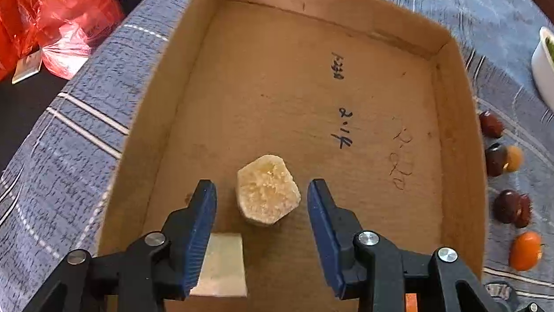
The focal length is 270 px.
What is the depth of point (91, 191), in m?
0.127
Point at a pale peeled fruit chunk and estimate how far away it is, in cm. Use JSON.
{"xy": [268, 192], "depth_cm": 12.0}
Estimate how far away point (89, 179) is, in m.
0.129
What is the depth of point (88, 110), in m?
0.149
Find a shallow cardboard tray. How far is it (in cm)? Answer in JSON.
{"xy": [273, 52], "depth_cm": 18.6}
